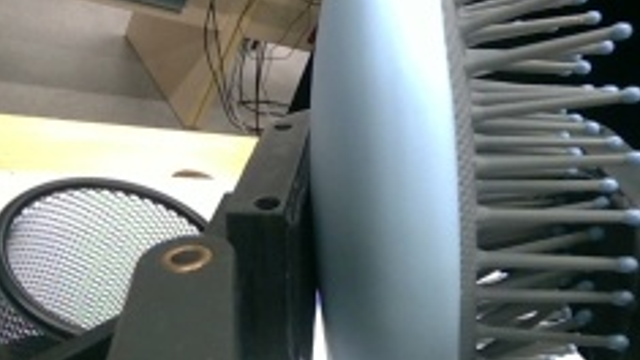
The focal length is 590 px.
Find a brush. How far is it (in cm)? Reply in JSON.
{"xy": [453, 241], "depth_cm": 7.0}
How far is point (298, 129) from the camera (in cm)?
11.1
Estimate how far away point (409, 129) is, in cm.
7.1
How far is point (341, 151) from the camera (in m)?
0.075
